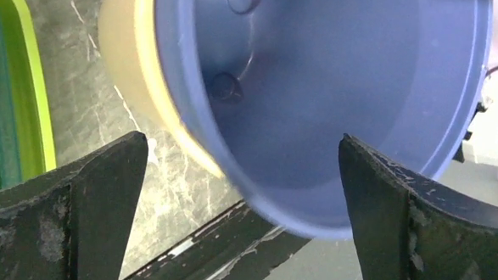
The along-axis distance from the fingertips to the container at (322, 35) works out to 6.9 inches.
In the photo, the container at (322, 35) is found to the right of the gripper.
